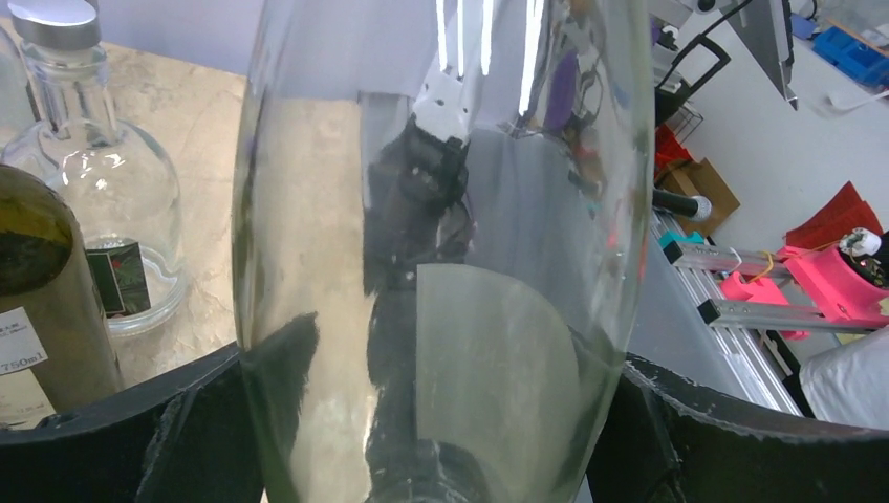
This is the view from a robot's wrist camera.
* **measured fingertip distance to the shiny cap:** 23.1 centimetres
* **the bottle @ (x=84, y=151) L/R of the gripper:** Left
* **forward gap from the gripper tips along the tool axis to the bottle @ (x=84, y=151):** 13.9 centimetres
